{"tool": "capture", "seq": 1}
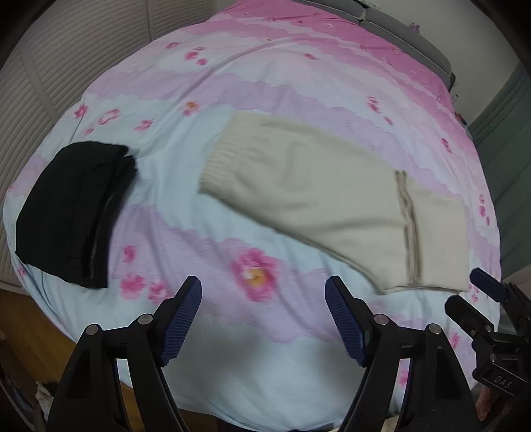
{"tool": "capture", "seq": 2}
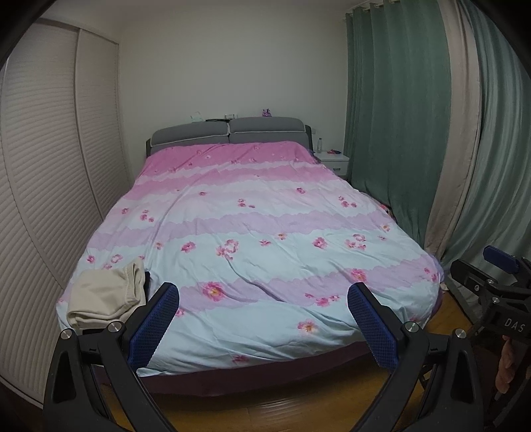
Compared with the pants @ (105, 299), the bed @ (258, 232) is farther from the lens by 0.384 m.
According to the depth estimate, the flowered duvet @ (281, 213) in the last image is 0.986 m from the camera.
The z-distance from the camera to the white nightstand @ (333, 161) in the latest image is 2.336 m.
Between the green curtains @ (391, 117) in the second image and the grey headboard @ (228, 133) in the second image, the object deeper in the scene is the grey headboard.
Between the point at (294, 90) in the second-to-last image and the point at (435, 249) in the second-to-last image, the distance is 0.480 m.
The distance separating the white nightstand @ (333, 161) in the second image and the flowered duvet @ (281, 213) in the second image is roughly 1.721 m.
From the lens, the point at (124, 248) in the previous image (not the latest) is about 0.267 m away.
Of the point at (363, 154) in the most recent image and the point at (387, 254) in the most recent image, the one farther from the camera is the point at (363, 154) in the most recent image.
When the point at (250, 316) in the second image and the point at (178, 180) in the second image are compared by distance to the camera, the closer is the point at (250, 316) in the second image.
